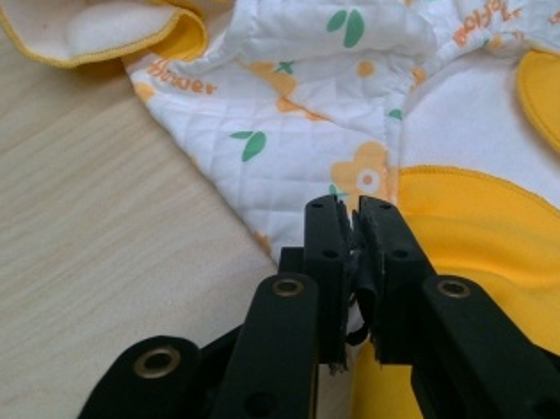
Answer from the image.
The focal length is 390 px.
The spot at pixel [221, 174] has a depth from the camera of 5.6 inches.
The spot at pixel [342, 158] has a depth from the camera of 5.1 inches.
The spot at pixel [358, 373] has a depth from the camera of 3.7 inches.
